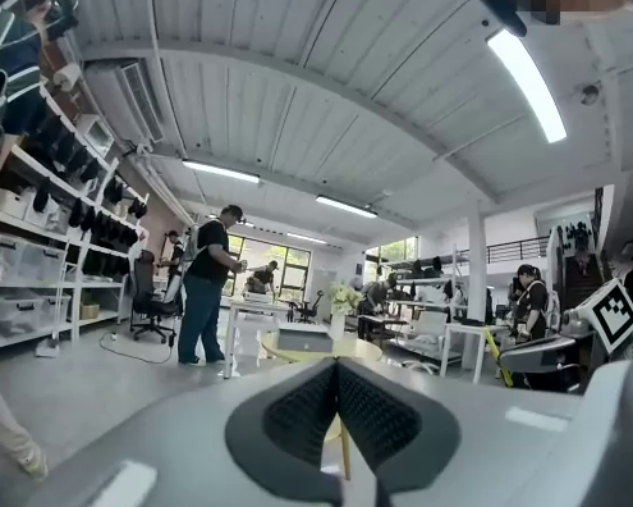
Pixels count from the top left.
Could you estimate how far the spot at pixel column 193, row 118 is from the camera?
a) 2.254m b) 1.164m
a)

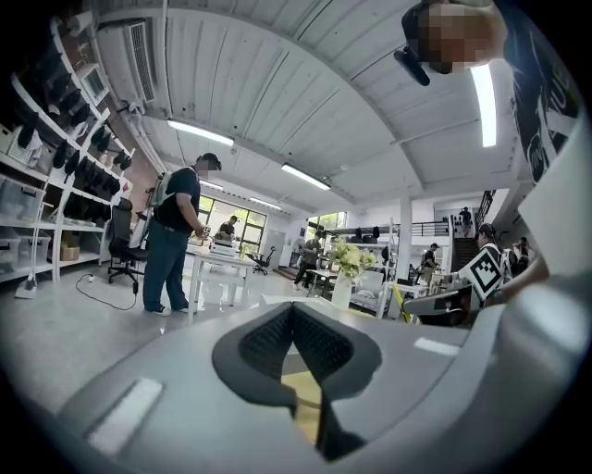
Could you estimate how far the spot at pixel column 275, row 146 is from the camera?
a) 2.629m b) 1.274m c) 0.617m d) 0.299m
a)

